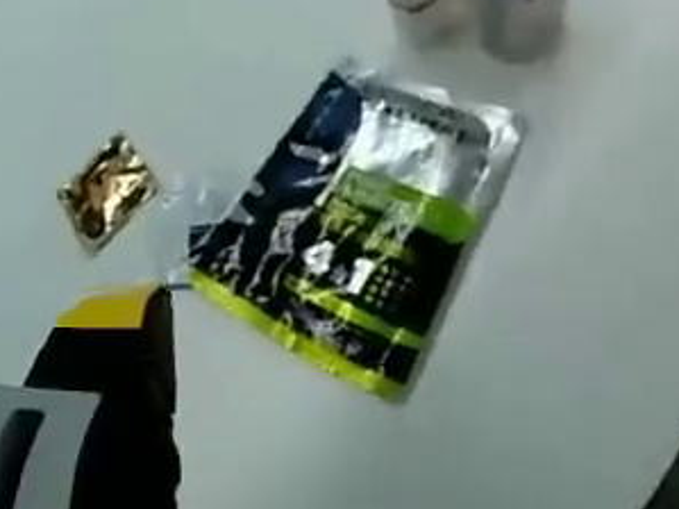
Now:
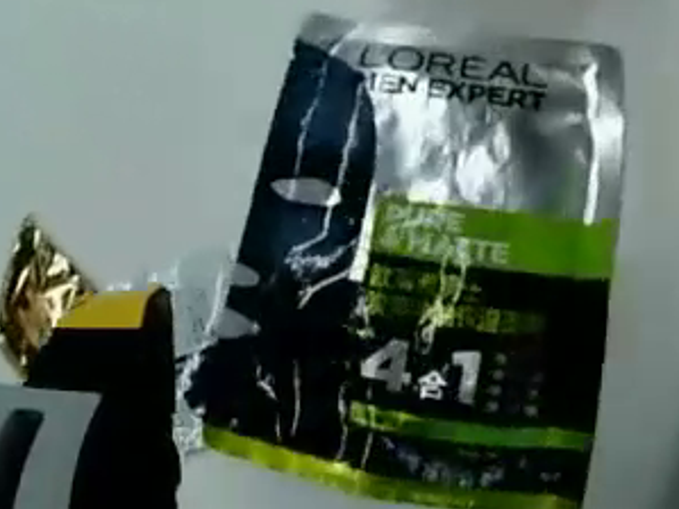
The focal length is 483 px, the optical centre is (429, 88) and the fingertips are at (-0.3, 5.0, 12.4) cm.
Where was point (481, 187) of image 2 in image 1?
[411, 176]
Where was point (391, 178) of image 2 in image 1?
[359, 158]
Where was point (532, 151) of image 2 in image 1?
[448, 163]
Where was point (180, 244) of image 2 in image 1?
[220, 158]
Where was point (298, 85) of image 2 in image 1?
[322, 96]
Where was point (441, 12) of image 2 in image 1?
[424, 74]
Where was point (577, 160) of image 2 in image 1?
[473, 174]
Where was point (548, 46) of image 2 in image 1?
[478, 108]
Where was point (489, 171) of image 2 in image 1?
[419, 168]
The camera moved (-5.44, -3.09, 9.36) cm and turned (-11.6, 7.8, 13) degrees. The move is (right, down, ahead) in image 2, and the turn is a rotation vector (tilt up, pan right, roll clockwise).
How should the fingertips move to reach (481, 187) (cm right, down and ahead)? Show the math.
Match in image 1: (411, 176)
Lens distortion: small
With the camera's turn undone = (411, 176) rotated by (11.6, -7.8, -13) degrees = (355, 88)
Disparity in x = 355 - 481 = -126 px
Pixels from centre = 355 - 429 = -74 px
Depth = (focal length * move right - pixels from centre * move ahead) / disparity = (483 * (-5.44) - (-74) * 9.36) / (-126) = (-2627.52 - (-692.64)) / (-126) = -1934.88 / (-126) = 15.4 cm
Right of the camera = (x - centre x) * depth / focal length = (481 - 429) * 15.4 / 483 = 1.7 cm
Down from the camera = (y - centre y) * depth / focal length = (187 - 88) * 15.4 / 483 = 3.2 cm
Offset = (right, down, depth) - fingertips = (1.7, 3.2, 15.4) - (-0.3, 5.0, 12.4) = (2.0, -1.8, 3.0) cm
If I closed now, would that point be between the fingertips? no
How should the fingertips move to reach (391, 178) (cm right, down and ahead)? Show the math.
Match in image 1: (359, 158)
Lens distortion: small
With the camera's turn undone = (359, 158) rotated by (11.6, -7.8, -13) degrees = (299, 83)
Disparity in y = 83 - 178 = -95 px
Pixels from centre = 83 - 88 = -5 px
Depth = (focal length * move down - pixels from centre * move ahead) / disparity = (483 * (-3.09) - (-5) * 9.36) / (-95) = (-1492.47 - (-46.8)) / (-95) = -1445.67 / (-95) = 15.2 cm
Right of the camera = (x - centre x) * depth / focal length = (391 - 429) * 15.2 / 483 = -1.2 cm
Down from the camera = (y - centre y) * depth / focal length = (178 - 88) * 15.2 / 483 = 2.8 cm
Offset = (right, down, depth) - fingertips = (-1.2, 2.8, 15.2) - (-0.3, 5.0, 12.4) = (-0.9, -2.2, 2.8) cm
If I closed now, would that point be between the fingertips? no
